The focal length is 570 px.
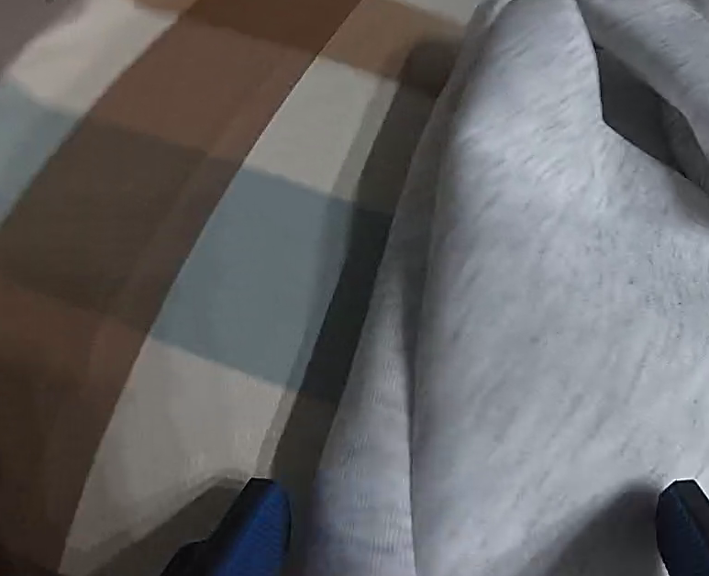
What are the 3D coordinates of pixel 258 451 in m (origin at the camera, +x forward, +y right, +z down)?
(0.140, -0.025, 0.041)

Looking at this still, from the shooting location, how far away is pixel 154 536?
126mm

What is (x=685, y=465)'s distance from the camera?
122 mm

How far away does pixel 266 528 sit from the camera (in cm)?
10.7

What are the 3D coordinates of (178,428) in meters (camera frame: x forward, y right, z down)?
(0.140, -0.047, 0.035)

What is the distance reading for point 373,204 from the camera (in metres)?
0.183

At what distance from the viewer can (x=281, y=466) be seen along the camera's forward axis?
139 millimetres

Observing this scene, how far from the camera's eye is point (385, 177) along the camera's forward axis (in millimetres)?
189

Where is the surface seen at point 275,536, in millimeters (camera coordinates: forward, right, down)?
(110, -18, 51)

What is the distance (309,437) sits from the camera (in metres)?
0.144

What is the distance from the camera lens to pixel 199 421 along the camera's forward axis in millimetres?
141

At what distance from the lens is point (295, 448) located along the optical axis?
0.142 metres
